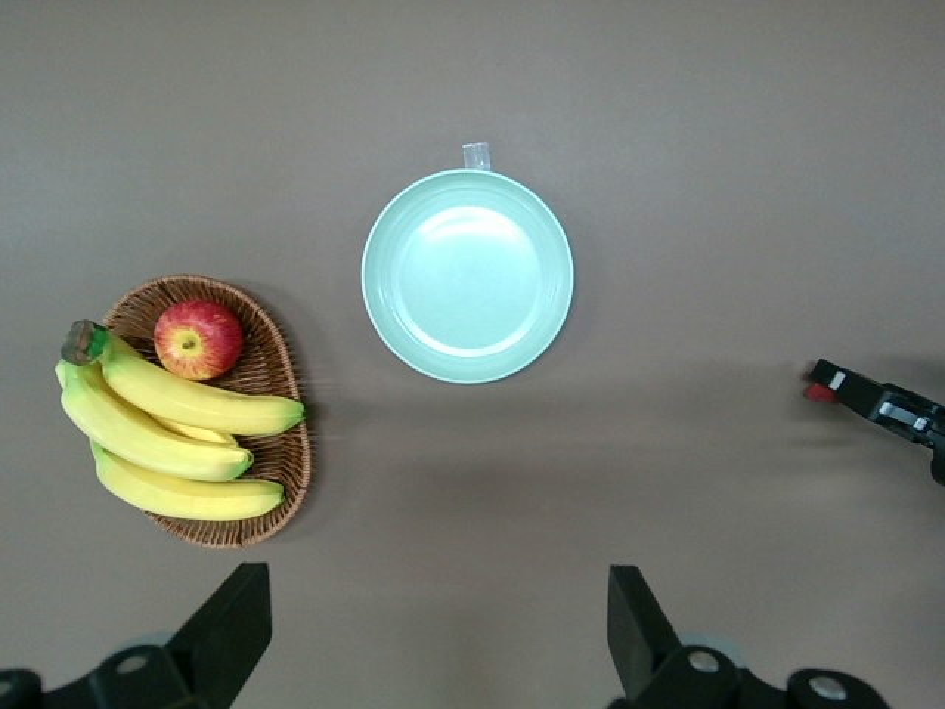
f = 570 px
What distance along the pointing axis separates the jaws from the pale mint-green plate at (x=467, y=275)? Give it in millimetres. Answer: approximately 396 millimeters
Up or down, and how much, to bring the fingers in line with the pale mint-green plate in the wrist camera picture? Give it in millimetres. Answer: up: 110 millimeters
